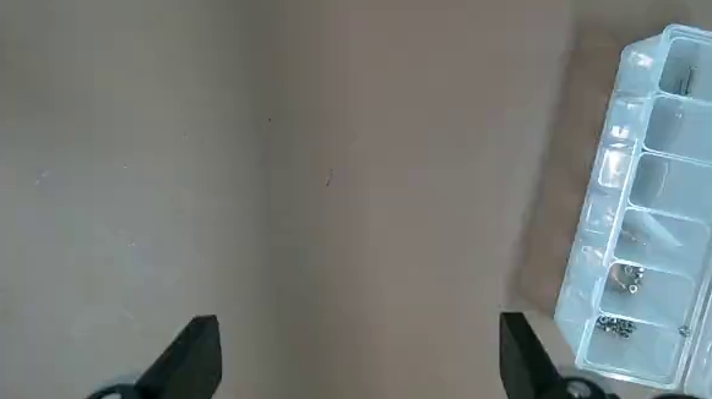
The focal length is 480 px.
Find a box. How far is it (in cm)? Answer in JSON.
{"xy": [664, 246], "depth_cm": 49.3}
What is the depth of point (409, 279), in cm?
57.4
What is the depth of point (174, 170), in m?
0.563
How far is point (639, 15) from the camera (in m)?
0.535
